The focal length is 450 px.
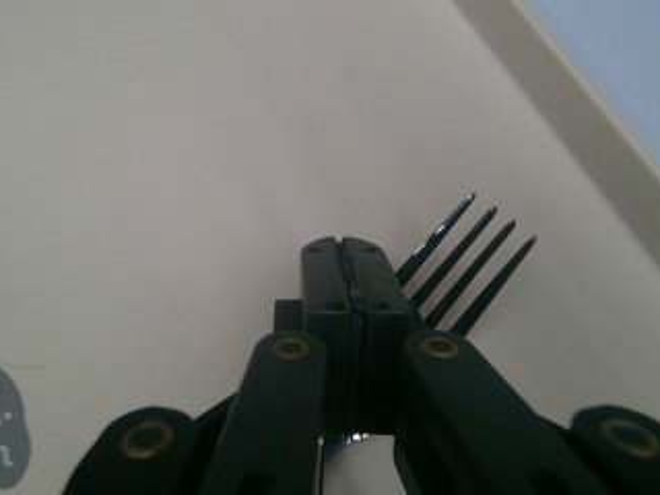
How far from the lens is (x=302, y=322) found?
0.082 m

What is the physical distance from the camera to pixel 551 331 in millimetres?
121

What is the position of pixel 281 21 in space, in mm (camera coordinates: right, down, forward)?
(-16, -75, 148)

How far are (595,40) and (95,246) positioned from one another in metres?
0.169

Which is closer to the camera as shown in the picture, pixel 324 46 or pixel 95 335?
pixel 95 335

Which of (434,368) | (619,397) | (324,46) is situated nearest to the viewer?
(434,368)

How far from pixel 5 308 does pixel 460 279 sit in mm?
127

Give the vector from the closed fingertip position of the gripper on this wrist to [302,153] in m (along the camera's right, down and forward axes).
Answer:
(-0.010, -0.035, 0.022)

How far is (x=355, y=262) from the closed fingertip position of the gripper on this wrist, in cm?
2.5

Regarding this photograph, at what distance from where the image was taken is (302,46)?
0.477 ft

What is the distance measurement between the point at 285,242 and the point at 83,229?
60 mm

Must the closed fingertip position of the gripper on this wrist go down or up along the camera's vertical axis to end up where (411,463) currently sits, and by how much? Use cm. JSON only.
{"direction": "down", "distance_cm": 2.6}

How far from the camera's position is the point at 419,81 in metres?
0.142

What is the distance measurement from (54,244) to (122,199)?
23 millimetres

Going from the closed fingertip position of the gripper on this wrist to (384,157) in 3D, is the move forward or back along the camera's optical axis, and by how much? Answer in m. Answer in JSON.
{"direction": "forward", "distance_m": 0.022}

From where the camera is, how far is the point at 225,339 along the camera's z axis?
0.119 m

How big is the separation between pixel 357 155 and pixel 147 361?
83 mm

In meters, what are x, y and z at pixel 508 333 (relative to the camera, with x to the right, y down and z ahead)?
(0.046, 0.022, 0.120)

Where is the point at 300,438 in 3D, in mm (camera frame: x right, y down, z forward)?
(-4, 22, 52)

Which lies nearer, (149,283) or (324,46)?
(149,283)

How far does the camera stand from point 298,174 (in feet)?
0.435

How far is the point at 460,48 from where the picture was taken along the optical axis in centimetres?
14.5

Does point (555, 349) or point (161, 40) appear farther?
point (161, 40)

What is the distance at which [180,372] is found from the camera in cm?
11.6

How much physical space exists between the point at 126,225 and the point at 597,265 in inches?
5.19

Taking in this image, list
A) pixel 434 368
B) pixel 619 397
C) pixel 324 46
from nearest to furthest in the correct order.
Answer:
pixel 434 368
pixel 619 397
pixel 324 46

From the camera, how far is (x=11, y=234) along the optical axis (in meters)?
0.126
